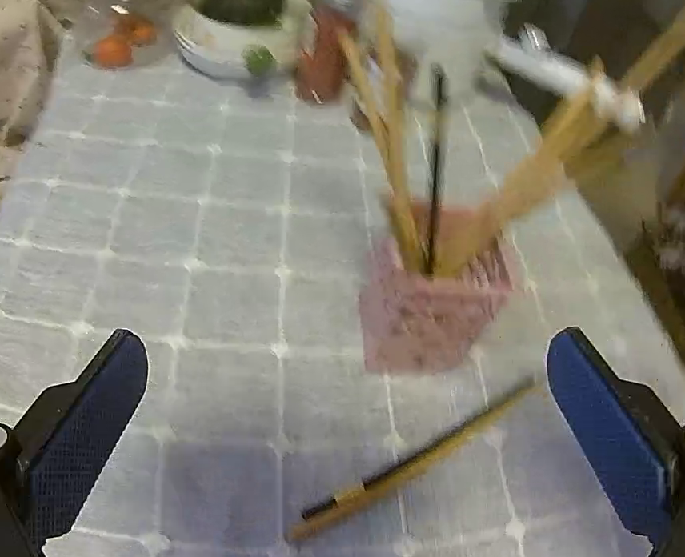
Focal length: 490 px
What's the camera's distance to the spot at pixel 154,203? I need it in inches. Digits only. 15.7
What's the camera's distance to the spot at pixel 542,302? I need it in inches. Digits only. 16.2
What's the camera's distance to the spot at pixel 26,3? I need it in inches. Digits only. 18.3
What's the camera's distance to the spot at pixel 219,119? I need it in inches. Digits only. 19.1
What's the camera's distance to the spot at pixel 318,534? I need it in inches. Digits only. 10.3
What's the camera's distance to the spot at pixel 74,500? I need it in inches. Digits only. 3.0
